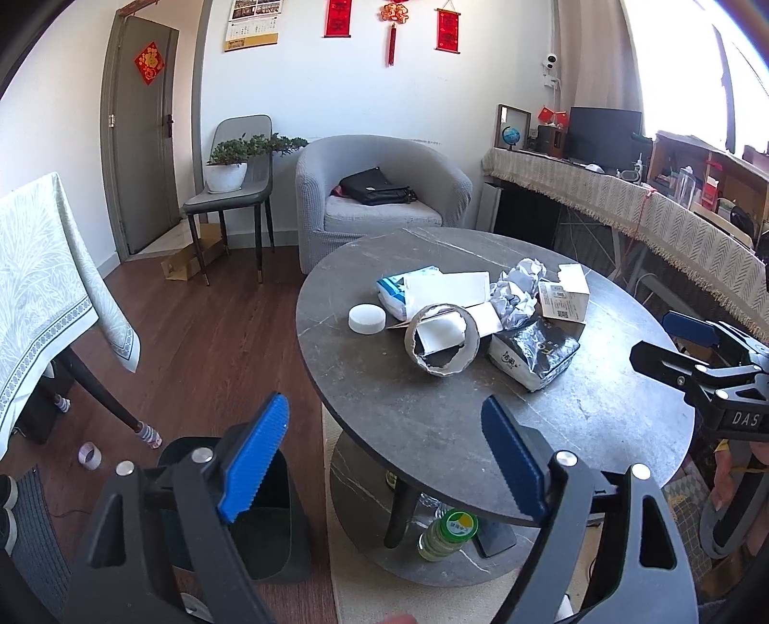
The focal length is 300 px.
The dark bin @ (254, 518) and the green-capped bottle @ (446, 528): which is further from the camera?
the dark bin
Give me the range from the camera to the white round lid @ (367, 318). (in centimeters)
24.1 centimeters
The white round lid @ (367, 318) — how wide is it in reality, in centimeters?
3.0 centimeters
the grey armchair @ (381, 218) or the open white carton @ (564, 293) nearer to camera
the open white carton
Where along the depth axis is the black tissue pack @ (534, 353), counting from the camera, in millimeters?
197 millimeters
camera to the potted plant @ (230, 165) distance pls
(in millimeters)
1081 millimeters
